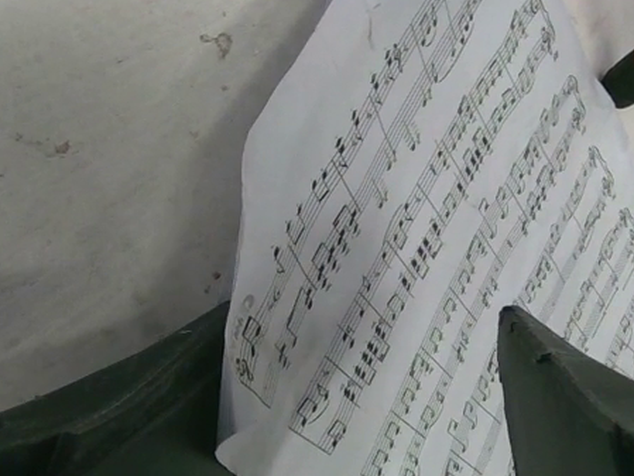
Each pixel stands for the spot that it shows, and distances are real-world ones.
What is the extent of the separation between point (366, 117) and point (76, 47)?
7.3cm

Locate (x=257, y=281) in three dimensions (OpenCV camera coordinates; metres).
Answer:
(-0.014, 0.011, 0.151)

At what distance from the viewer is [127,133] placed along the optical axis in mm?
140

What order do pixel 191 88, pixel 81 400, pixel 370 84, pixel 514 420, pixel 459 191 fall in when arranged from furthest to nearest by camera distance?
pixel 459 191, pixel 370 84, pixel 191 88, pixel 514 420, pixel 81 400

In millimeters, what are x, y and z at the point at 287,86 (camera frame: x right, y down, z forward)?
(-7, -37, 153)

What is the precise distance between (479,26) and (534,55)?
3.6 cm

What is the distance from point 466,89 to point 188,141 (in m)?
0.098

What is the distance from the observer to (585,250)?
267 mm

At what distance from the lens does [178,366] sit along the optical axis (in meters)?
0.104

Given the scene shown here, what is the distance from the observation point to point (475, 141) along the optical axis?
0.207 metres

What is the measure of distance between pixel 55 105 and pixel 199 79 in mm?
33

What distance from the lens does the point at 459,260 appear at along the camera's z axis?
21.2cm

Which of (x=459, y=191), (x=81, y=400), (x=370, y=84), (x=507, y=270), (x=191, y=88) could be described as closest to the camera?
(x=81, y=400)

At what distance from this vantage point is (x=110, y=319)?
0.142m

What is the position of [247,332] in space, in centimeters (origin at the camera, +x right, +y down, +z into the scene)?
(-1.5, 2.2, 14.4)

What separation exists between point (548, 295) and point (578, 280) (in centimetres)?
2.5

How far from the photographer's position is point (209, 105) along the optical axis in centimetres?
15.1

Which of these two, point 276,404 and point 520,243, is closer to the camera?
point 276,404

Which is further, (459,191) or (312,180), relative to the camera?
(459,191)

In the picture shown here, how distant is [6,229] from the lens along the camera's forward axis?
0.128 metres

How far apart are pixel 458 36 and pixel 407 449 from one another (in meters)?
0.138

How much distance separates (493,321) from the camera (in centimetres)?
23.1

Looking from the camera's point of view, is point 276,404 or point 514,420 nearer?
point 514,420
